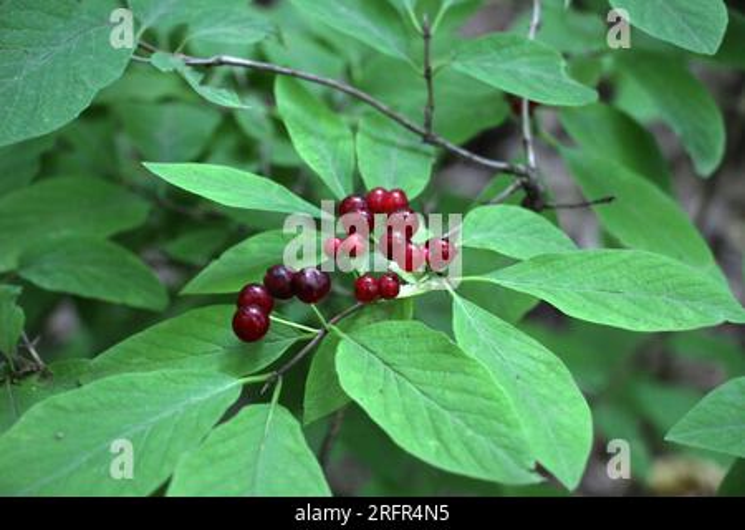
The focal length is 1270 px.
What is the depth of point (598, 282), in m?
0.266
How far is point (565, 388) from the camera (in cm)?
25.0
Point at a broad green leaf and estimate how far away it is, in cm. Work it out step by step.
Location: (194, 346)
Edges: (93, 360), (298, 337)
Size in the image = √((298 − 93)² + (360 − 337)²) = 206 px
Real size ≈ 4.4 cm
Depth = focal length × real size ÷ size in the image = 1270 × 4.4 ÷ 206 = 27.1 cm
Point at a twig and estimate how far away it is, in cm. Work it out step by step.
Location: (356, 96)
Edges: (141, 43), (525, 169)
Size in the image = √((525 − 141)² + (169 − 43)²) = 404 px
Real size ≈ 9.7 cm
Depth = focal length × real size ÷ size in the image = 1270 × 9.7 ÷ 404 = 30.5 cm
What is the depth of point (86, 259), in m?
0.334
